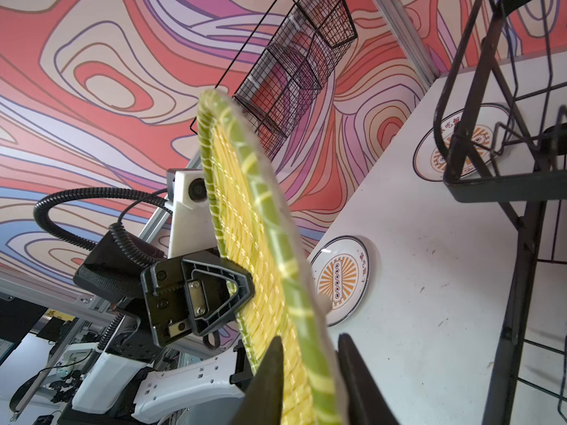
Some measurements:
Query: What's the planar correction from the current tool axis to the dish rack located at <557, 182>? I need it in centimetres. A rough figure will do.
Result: 12 centimetres right; 5 centimetres up
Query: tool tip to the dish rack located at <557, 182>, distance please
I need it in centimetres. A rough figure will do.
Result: approximately 14 centimetres
